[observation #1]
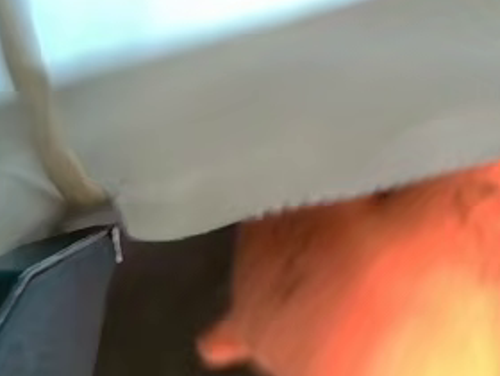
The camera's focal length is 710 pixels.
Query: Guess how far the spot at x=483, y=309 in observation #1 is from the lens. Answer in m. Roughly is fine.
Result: Maybe 0.14 m.
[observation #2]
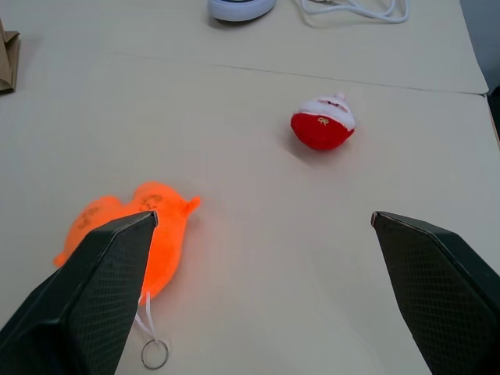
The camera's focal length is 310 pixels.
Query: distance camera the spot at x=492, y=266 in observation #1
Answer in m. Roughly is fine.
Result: Roughly 0.14 m from the viewpoint.
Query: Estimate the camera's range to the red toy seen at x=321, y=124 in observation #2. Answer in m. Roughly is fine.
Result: Close to 0.26 m.
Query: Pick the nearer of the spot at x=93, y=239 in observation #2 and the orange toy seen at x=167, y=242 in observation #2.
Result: It looks like the spot at x=93, y=239 in observation #2 is nearer.
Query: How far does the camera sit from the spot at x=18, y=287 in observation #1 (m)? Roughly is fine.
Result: It's about 0.07 m away.
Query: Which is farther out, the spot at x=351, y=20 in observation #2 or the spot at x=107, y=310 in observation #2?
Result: The spot at x=351, y=20 in observation #2 lies farther out.
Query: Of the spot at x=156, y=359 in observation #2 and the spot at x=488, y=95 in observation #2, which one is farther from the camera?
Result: Looks like the spot at x=488, y=95 in observation #2.
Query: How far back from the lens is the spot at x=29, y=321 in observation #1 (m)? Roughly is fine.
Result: It's 0.07 m away.
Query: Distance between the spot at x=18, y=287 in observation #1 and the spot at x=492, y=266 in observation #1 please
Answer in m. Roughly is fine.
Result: Around 0.10 m, point to point.
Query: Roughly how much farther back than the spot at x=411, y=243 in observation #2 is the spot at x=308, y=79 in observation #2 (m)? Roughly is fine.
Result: It's 0.28 m farther away.
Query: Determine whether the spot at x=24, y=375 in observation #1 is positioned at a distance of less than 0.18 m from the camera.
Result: yes
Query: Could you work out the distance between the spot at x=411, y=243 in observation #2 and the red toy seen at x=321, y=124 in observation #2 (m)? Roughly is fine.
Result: Estimated: 0.20 m.
